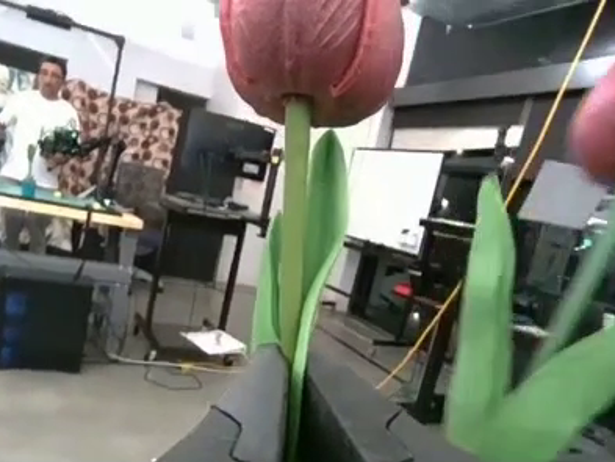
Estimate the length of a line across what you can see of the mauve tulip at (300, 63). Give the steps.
Real size ≈ 3.6 cm
Opposite edges: (227, 63), (401, 63)
Apparent size = 401 − 227 = 174 px
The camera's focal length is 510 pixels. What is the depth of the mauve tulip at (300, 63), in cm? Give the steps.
Distance = focal length × real size ÷ apparent size = 510 × 3.6 ÷ 174 = 10.6 cm
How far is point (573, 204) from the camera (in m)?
3.10
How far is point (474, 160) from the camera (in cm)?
385.9
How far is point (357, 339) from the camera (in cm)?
441.3
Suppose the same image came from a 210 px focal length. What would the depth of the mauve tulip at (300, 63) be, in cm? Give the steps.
Distance = focal length × real size ÷ apparent size = 210 × 3.6 ÷ 174 = 4.3 cm
